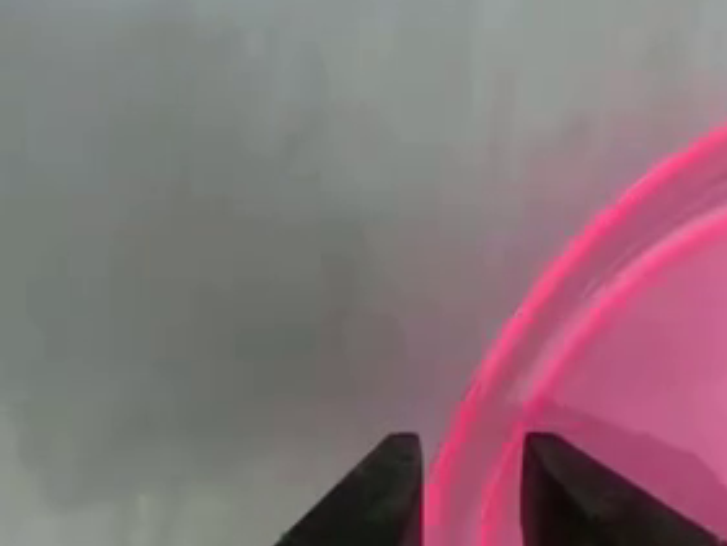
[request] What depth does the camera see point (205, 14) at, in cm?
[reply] 11.2 cm, roughly.
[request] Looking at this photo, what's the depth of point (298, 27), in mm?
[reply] It's roughly 115 mm from the lens.
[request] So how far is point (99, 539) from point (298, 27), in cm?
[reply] My estimate is 7.7 cm.
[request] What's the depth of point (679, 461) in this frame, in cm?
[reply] Point (679, 461) sits about 14.0 cm away.
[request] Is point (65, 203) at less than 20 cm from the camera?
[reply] Yes
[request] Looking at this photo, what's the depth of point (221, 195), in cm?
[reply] It's about 11.7 cm away.
